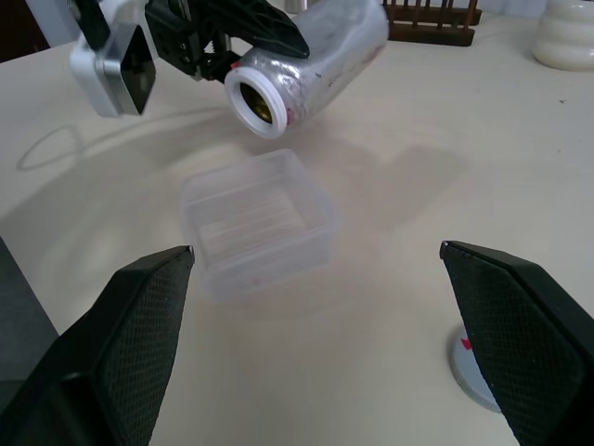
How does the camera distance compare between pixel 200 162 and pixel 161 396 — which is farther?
pixel 200 162

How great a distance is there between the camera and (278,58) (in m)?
0.24

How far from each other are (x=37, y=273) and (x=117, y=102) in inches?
6.48

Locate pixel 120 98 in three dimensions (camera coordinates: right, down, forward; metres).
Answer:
(-0.108, -0.076, 0.232)

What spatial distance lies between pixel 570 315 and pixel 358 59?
0.789 ft

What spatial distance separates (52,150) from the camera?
1.389ft

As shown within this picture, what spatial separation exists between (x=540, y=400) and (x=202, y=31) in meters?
0.27

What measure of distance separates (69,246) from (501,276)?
0.34 meters

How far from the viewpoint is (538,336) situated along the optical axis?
6.4cm

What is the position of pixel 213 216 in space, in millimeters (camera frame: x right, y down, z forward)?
(-69, -3, 323)

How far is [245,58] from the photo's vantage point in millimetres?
239

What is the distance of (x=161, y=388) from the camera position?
0.249 ft

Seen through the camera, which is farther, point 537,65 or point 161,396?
point 537,65

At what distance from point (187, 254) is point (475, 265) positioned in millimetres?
72

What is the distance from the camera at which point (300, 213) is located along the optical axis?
0.32 meters

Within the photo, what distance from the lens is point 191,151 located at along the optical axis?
397 mm

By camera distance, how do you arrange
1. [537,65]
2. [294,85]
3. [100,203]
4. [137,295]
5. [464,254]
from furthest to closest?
1. [537,65]
2. [100,203]
3. [294,85]
4. [464,254]
5. [137,295]

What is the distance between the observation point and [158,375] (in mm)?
74

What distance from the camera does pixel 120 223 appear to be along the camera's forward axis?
0.33 m

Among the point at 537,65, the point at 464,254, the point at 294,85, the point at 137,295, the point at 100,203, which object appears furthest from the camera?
the point at 537,65

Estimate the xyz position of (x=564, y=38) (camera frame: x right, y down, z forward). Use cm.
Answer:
(34.7, -22.9, 46.8)

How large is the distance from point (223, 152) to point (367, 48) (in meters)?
0.18
